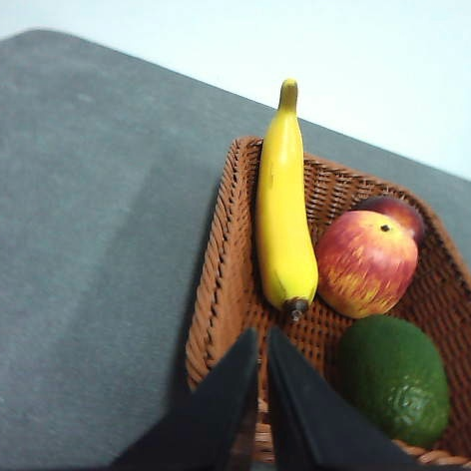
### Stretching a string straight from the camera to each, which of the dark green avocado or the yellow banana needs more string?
The yellow banana.

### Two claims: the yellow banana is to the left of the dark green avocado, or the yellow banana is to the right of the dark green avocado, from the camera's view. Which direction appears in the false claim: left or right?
Right.

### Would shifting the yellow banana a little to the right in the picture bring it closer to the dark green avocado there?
Yes.

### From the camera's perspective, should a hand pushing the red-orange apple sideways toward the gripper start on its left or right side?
Right.

